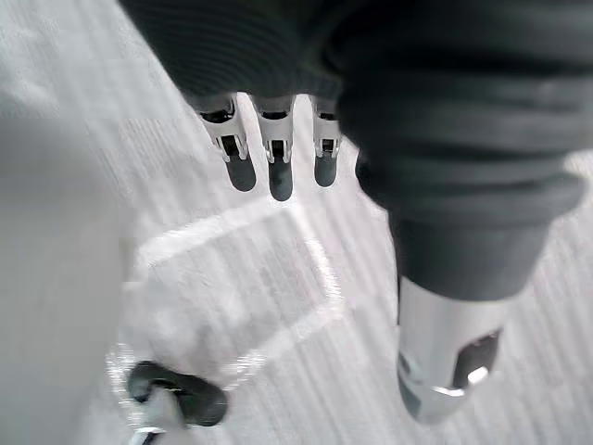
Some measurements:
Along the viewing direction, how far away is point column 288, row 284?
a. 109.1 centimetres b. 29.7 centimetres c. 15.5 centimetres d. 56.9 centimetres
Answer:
d.
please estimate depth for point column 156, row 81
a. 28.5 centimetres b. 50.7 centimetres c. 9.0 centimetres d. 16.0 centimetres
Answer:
b.
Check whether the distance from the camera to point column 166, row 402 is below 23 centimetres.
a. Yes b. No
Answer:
b.
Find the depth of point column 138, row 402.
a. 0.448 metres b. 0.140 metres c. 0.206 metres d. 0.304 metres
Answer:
a.
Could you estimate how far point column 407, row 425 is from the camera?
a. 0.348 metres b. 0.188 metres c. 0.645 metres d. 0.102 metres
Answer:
c.
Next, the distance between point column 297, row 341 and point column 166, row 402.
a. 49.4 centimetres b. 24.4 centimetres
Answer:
b.
